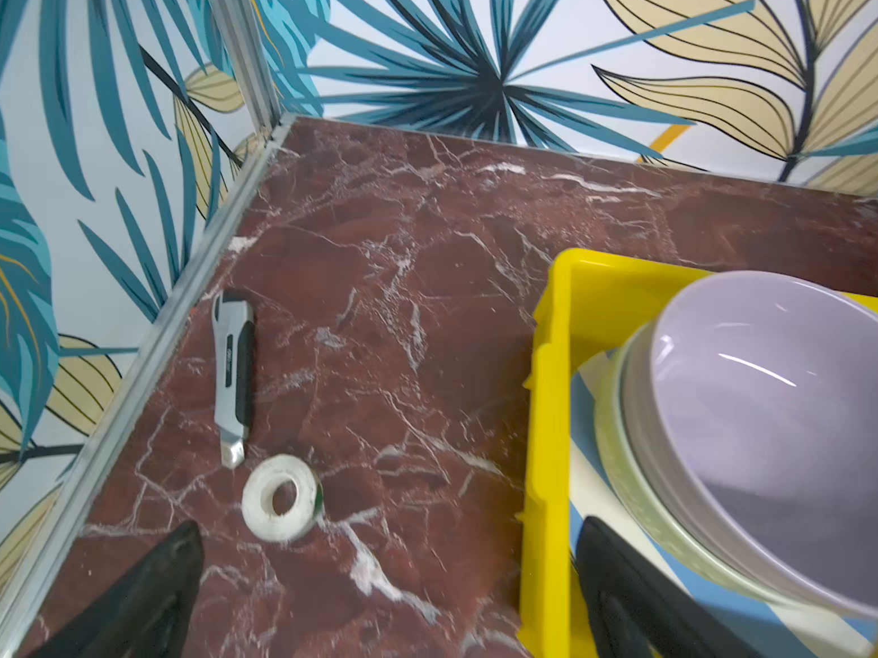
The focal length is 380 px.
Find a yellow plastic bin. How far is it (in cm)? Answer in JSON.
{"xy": [605, 293], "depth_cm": 28.1}
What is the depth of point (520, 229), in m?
0.417
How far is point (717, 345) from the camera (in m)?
0.234
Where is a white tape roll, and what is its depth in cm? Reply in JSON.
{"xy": [274, 527], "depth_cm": 26.7}
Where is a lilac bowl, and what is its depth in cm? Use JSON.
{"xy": [778, 384], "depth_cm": 23.2}
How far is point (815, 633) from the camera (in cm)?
22.1
